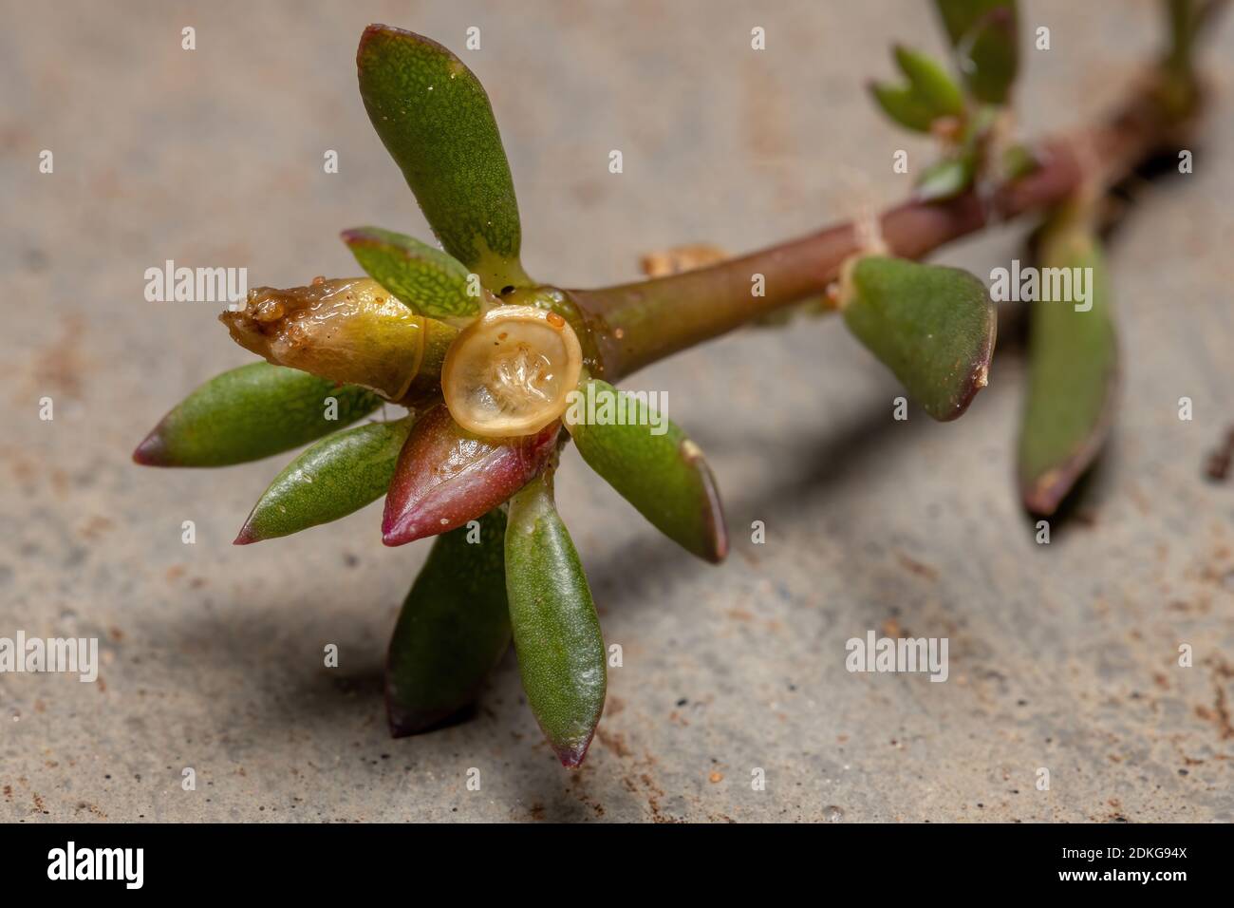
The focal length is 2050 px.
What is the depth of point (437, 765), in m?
0.07
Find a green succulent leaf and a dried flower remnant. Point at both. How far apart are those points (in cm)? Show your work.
Green succulent leaf: at (1068, 370), depth ~ 8.8 cm
Dried flower remnant: at (345, 335), depth ~ 6.8 cm
Offset in the image plane ~ 2.8 cm
Depth offset = 8.8 - 6.8 = 2.0 cm
Straight-line distance = sqrt(offset in the image plane**2 + depth offset**2) = sqrt(2.8**2 + 2.0**2) = 3.4 cm
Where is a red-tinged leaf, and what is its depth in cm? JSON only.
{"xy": [457, 476], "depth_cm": 6.9}
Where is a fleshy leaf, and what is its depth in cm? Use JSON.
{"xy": [553, 623], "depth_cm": 6.9}
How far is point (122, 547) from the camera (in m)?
0.08
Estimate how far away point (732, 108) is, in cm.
10.8
